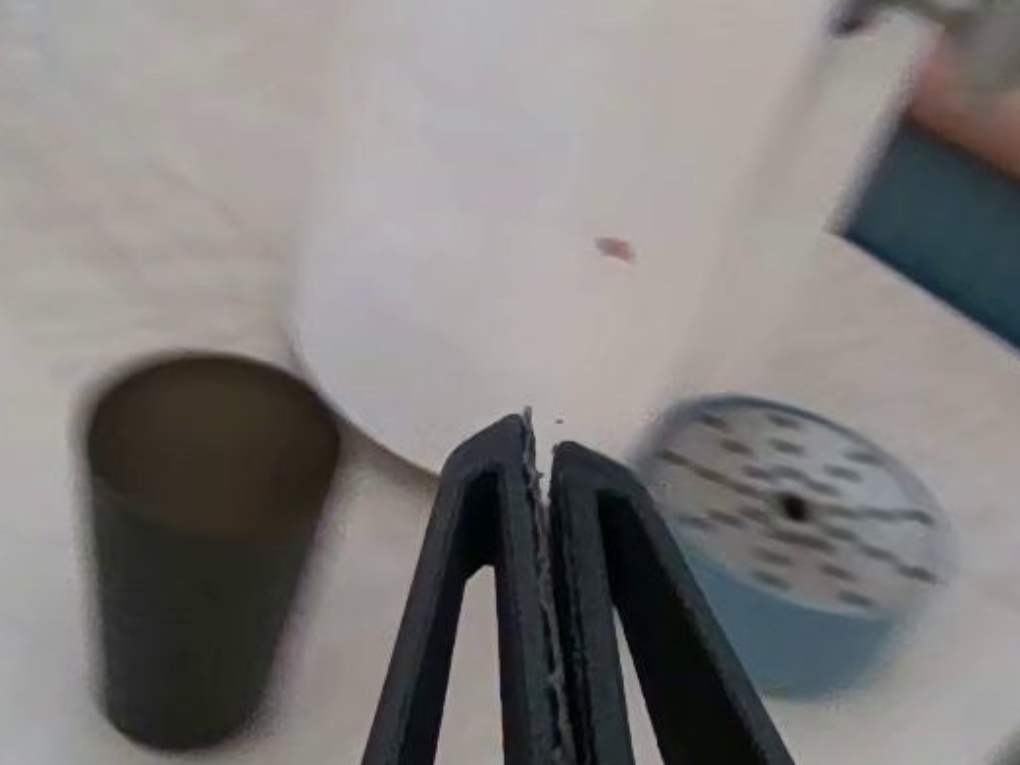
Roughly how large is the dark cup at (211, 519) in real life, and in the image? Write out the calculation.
Actual span: about 12.4 cm
Opposite edges: (211, 356), (211, 742)
Span in pixels = 742 - 356 = 386 px
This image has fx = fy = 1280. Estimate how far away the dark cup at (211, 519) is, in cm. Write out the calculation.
Depth = focal length * actual span / span in pixels = 1280 * 12.4 / 386 = 41.1 cm
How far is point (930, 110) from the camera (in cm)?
131.2
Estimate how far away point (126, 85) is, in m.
0.751
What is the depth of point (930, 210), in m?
1.391
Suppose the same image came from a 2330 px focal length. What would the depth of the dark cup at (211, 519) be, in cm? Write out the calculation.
Depth = focal length * actual span / span in pixels = 2330 * 12.4 / 386 = 74.8 cm
